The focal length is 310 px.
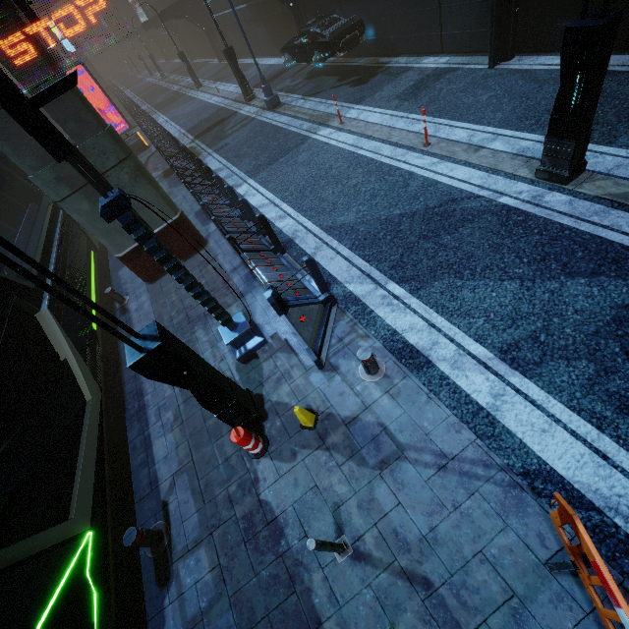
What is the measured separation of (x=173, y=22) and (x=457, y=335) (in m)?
48.8

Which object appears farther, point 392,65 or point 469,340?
point 392,65

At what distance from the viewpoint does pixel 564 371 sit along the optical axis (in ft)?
13.8

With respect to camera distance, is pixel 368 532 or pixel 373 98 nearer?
pixel 368 532

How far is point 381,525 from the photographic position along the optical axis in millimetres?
3939

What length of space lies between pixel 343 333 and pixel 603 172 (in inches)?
229

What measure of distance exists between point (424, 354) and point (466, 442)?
1.43 m

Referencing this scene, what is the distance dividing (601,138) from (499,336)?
529 cm

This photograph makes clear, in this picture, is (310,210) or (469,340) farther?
(310,210)

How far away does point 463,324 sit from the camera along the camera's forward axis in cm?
514

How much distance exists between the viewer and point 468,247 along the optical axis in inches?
238

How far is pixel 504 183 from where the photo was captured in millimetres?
6723

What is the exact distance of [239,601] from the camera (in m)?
4.00

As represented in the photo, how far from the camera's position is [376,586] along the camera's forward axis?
3613mm

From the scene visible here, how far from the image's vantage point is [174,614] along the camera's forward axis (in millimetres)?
4180

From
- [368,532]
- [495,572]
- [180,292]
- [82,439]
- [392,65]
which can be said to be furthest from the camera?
[392,65]

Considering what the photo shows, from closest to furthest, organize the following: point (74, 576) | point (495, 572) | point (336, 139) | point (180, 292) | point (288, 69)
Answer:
point (495, 572) < point (74, 576) < point (180, 292) < point (336, 139) < point (288, 69)

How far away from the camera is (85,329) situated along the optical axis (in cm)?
805

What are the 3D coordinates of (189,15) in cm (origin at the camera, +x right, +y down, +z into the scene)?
(-1091, -2606, 2739)

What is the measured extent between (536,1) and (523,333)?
10.3m

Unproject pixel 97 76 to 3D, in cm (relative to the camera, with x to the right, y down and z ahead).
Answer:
(-3376, -3713, 4900)

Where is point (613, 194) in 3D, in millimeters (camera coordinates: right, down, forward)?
(5278, -2123, 5547)

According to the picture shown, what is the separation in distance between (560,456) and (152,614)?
5.67 meters
